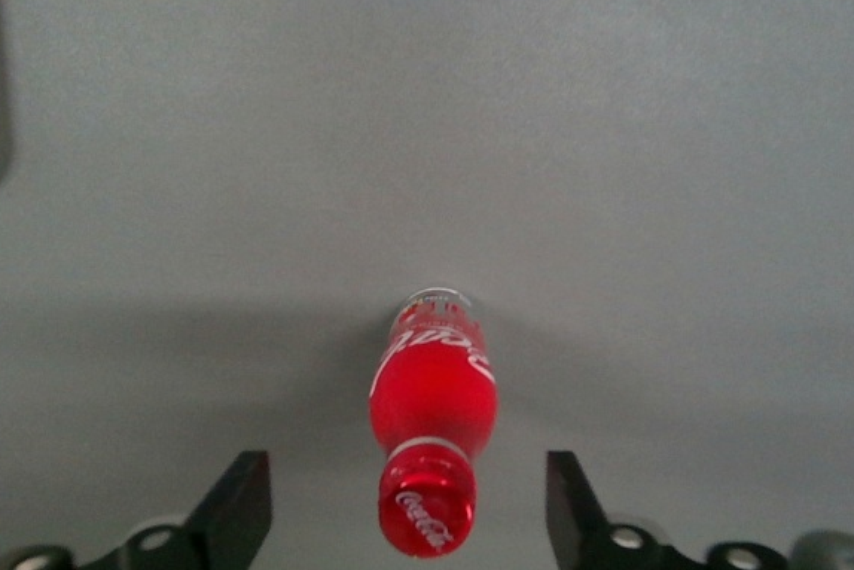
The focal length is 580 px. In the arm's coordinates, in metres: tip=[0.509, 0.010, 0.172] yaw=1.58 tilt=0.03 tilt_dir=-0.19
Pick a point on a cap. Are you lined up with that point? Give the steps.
Cap: pixel (426, 505)
Where the gripper would land: (411, 399)
Error right in the picture ≈ 0.006 m
Error up in the picture ≈ -0.017 m
Picture right, in the arm's axes = (cos(yaw), sin(yaw)) = (cos(1.58), sin(1.58)) = (-0.009, 1.000)
Picture up, in the arm's axes = (-sin(yaw), cos(yaw)) = (-1.000, -0.009)
Move = error right × picture right + error up × picture up = 0.006 × (-0.009, 1.000) + (-0.017) × (-1.000, -0.009) = (0.017, 0.006) m
Target = tip + move = (0.509, 0.010) + (0.017, 0.006) = (0.526, 0.016) m
Distance to move = √(0.017² + 0.006²) = 0.018 m
Lined up (within 0.02 m)? 0.018 < 0.02, so yes
